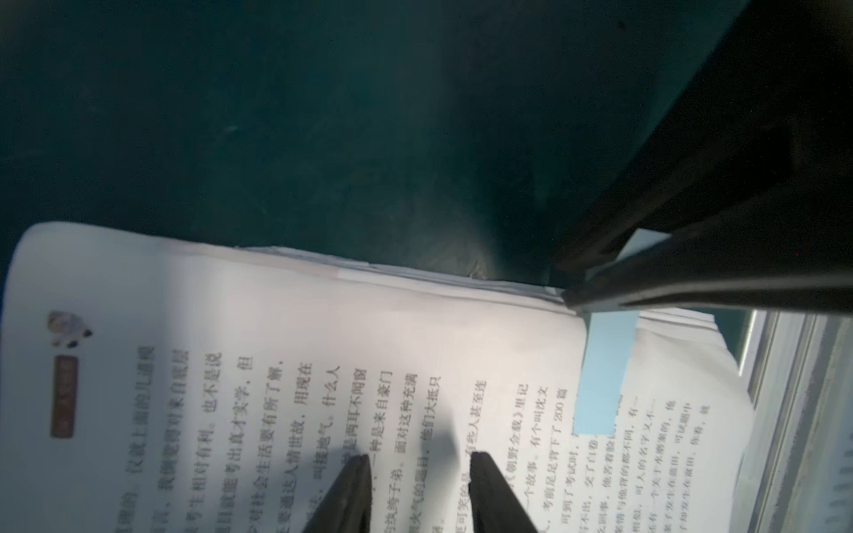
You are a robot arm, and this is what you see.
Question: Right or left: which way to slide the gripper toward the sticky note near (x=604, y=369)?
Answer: Right.

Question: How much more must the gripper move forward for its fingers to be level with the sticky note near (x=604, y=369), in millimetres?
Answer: About 27 mm.

